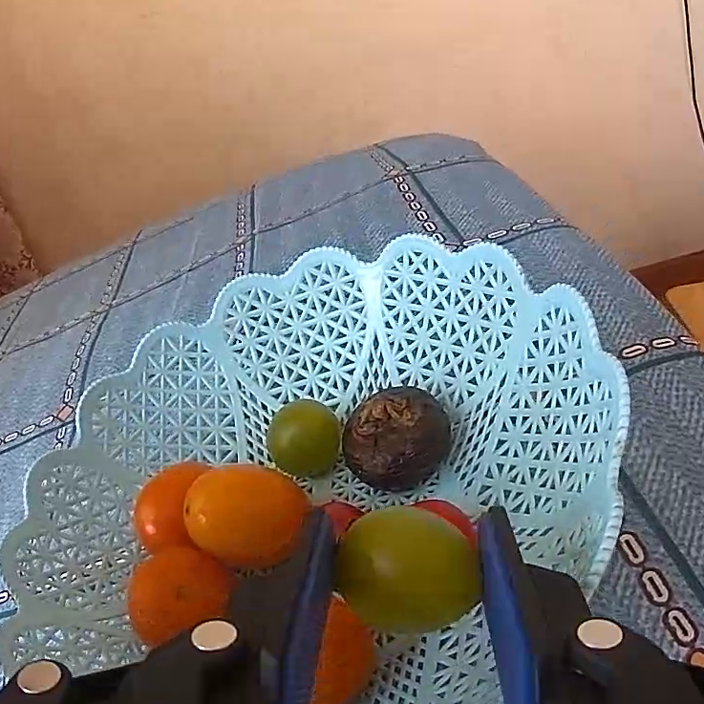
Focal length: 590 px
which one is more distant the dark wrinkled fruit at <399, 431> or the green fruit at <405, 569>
The dark wrinkled fruit.

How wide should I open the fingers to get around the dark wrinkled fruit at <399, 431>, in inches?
About 1.5 inches.

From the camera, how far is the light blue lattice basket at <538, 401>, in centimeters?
About 18.6 centimeters.

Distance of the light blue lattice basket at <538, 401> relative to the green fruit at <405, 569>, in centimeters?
About 9.2 centimeters.

